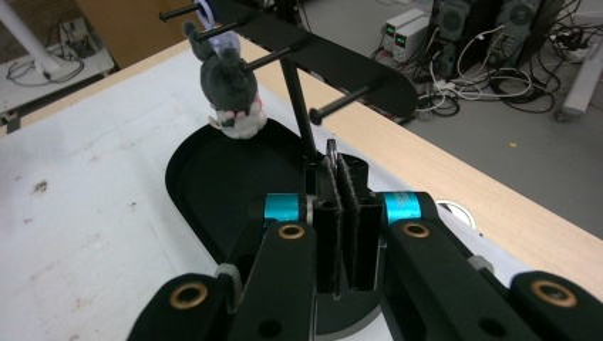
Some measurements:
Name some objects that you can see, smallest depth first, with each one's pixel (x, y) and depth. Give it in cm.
black hook stand: [289, 68]; 24.4 cm
gray plush toy: [236, 103]; 32.2 cm
white power supply box: [408, 39]; 151.8 cm
white power supply box: [391, 26]; 159.0 cm

